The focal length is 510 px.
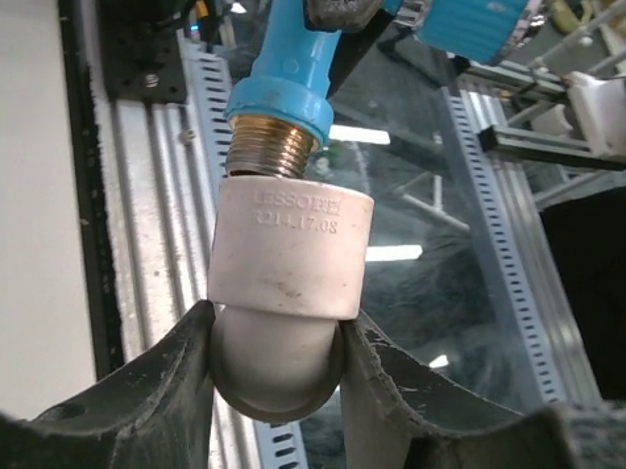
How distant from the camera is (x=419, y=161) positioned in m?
0.624

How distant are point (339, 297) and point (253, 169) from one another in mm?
36

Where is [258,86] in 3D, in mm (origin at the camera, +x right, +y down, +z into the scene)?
(-13, -34, 119)

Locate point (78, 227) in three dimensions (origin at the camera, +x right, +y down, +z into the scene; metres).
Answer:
(-0.170, -0.005, 0.362)

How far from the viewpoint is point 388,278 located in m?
0.524

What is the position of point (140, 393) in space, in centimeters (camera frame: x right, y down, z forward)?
(-2.8, 2.6, 8.2)

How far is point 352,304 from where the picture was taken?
12.0cm

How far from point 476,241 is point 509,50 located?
520mm

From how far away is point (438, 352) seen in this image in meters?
0.530

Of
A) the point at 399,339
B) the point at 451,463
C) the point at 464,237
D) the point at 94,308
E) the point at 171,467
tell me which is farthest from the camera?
the point at 464,237

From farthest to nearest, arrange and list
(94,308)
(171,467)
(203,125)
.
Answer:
(203,125) > (94,308) > (171,467)

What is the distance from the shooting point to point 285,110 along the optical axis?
0.383 ft

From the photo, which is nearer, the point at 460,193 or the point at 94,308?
the point at 94,308

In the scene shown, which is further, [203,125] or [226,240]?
[203,125]

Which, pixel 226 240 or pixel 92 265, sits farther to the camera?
pixel 92 265

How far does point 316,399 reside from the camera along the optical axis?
120 mm

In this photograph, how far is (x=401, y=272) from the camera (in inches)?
21.16

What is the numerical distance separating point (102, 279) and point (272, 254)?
290 millimetres

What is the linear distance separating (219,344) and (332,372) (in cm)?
2.8

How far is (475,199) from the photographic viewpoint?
66.4cm

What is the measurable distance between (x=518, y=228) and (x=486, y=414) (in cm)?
67.5

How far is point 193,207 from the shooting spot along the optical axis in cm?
41.9

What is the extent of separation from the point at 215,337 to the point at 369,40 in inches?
3.77
